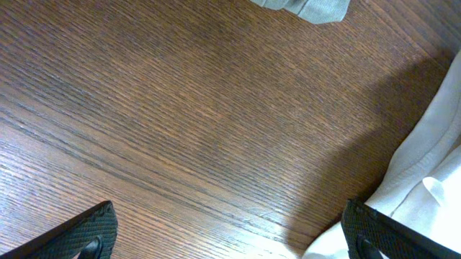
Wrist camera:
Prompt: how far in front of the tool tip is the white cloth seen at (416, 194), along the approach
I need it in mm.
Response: 66 millimetres.

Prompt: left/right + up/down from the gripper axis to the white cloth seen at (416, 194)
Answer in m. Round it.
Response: Right by 0.14 metres and down by 0.05 metres.

